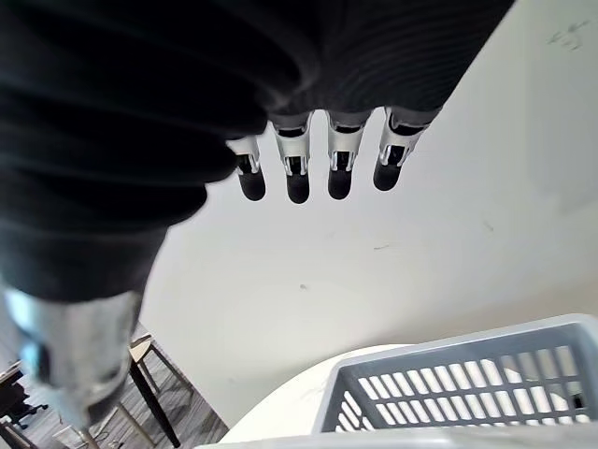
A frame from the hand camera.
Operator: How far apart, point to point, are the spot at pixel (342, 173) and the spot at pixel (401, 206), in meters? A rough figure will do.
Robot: Around 0.29 m.
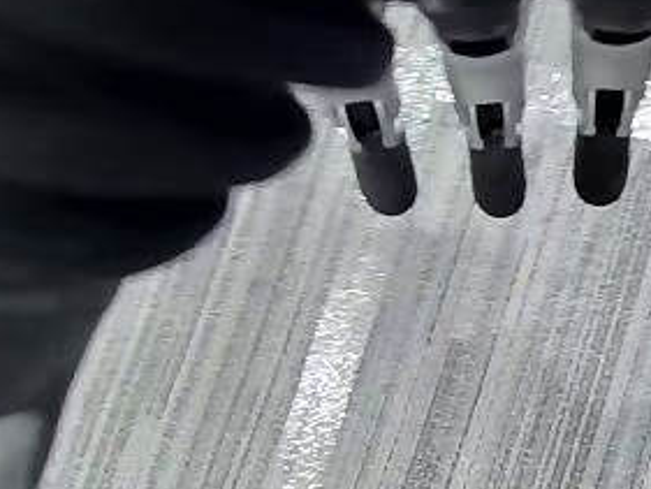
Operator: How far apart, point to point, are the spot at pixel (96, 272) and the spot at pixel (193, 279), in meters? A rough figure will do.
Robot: Around 0.74 m.
